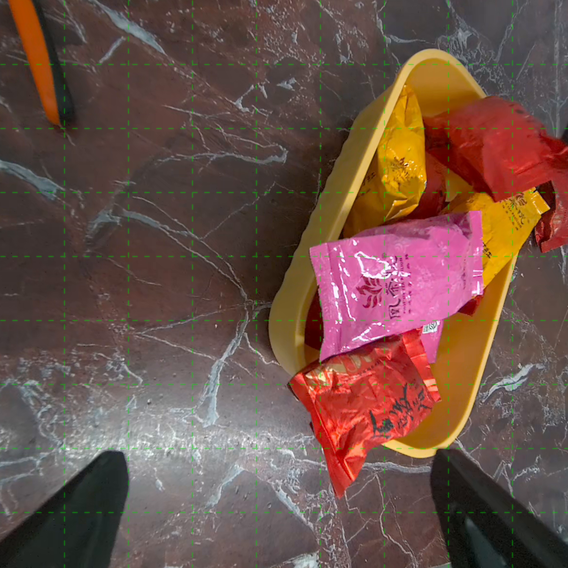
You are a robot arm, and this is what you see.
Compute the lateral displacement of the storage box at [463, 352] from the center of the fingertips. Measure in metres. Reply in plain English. Should be 0.146 m to the right.
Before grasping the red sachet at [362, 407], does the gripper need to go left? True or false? False
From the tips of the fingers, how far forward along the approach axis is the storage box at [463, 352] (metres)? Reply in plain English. About 0.142 m, forward only.
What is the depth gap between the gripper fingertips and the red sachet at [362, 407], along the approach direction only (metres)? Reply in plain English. It's 0.052 m.
